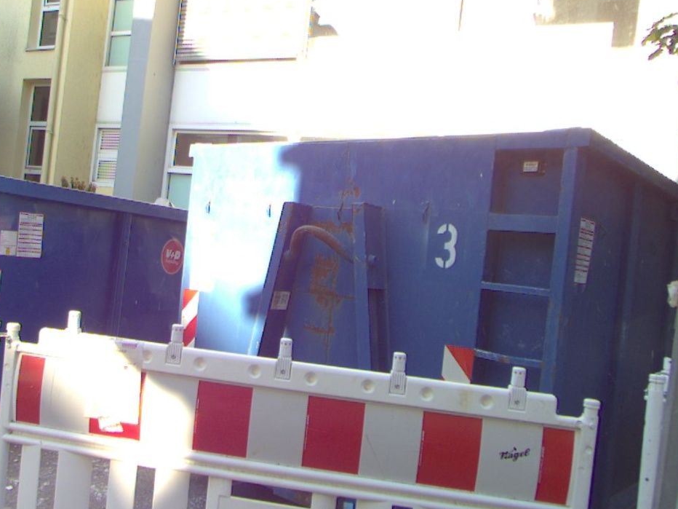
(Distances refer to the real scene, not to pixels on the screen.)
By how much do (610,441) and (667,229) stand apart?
4.74ft

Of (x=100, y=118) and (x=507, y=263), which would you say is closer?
(x=507, y=263)

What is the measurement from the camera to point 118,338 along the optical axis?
5.45 m

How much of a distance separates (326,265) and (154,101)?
8.64 m

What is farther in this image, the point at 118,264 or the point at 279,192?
the point at 118,264

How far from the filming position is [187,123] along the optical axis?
11954 mm

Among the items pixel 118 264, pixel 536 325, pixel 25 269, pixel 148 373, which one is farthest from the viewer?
pixel 148 373

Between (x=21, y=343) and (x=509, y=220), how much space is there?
323cm

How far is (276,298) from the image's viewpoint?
3.92 meters

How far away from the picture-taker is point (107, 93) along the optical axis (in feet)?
41.3

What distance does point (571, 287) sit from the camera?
3.26 m

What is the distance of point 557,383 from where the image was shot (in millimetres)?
3203

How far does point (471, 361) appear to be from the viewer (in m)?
3.42

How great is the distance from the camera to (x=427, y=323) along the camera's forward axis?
357cm

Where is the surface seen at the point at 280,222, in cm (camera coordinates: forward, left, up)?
(409, 34, 18)

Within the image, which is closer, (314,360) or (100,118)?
(314,360)

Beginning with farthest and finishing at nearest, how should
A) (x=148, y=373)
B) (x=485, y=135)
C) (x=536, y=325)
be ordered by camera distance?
(x=485, y=135) → (x=148, y=373) → (x=536, y=325)

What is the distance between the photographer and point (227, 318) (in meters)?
4.28

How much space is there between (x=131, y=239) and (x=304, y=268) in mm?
2074

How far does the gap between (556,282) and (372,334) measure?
0.86m

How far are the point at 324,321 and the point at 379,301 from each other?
1.20ft

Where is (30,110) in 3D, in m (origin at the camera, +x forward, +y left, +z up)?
(12.29, 5.53, 2.50)

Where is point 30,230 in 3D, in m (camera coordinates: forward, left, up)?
(4.59, 2.08, 0.16)
